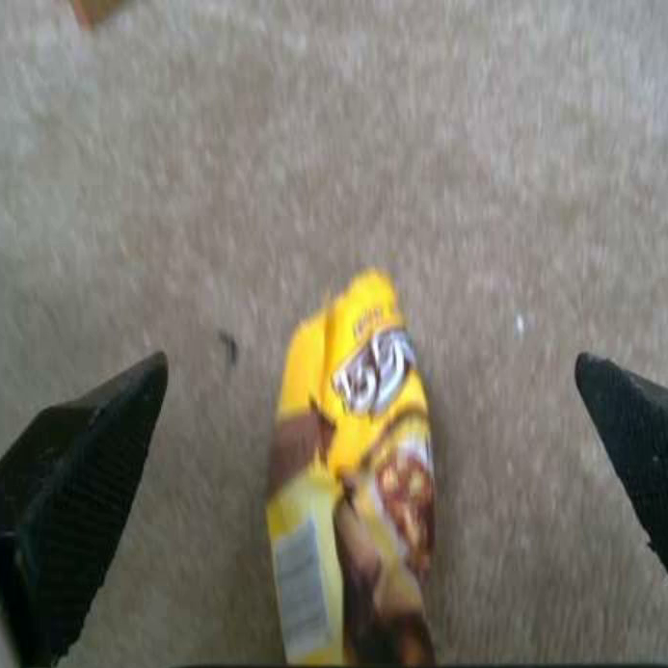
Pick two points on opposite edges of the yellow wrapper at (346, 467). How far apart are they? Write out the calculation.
True size ≈ 7.0 cm
Edge pixels: (269, 467), (433, 467)
Apparent size = 433 - 269 = 164 px
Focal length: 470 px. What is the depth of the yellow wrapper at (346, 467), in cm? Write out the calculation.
Depth = focal length · true size / apparent size = 470 · 7.0 / 164 = 20.1 cm
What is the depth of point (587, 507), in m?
0.204
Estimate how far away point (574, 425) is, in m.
0.219
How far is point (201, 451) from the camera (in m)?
0.231
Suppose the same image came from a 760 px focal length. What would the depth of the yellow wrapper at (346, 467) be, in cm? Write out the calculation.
Depth = focal length · true size / apparent size = 760 · 7.0 / 164 = 32.4 cm
